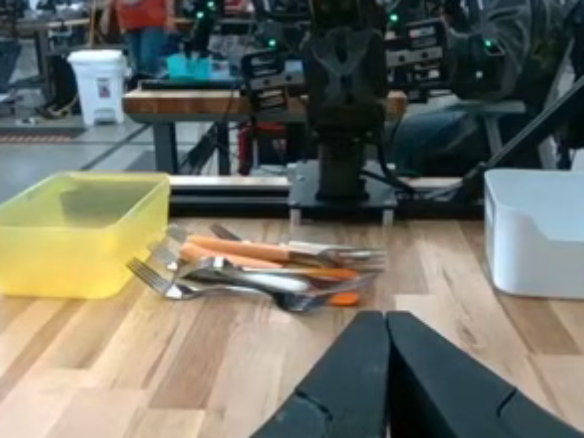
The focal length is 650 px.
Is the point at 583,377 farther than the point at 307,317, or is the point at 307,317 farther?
the point at 307,317

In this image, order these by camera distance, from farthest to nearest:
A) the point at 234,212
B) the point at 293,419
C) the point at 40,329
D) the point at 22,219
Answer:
1. the point at 234,212
2. the point at 22,219
3. the point at 40,329
4. the point at 293,419

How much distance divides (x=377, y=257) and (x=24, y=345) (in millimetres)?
328

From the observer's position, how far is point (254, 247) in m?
0.642

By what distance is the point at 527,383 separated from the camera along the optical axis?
16.73 inches

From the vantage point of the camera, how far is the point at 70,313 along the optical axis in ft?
1.786

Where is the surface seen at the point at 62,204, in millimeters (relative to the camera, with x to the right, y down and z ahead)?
(-260, -17, 752)

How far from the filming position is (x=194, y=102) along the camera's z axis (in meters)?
1.773

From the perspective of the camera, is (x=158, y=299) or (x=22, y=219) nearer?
(x=158, y=299)

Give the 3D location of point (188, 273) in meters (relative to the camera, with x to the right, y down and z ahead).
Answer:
(-0.095, 0.051, 0.605)

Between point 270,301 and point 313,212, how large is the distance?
0.215 metres

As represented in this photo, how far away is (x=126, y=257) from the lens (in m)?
0.597

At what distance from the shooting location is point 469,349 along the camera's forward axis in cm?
47.0

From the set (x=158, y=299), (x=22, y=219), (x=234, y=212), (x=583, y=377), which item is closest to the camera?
(x=583, y=377)

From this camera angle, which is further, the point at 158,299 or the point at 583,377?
the point at 158,299

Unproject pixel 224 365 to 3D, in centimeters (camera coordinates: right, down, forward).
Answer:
(-4.8, 10.4, 46.1)

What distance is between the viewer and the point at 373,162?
32.87 inches

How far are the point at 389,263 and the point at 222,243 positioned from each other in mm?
170

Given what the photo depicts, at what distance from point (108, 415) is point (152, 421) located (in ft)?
0.096

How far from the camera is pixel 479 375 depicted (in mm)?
78

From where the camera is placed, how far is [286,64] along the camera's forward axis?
1.992 ft

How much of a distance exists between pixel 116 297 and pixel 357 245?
0.249m

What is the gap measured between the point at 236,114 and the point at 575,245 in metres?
1.343
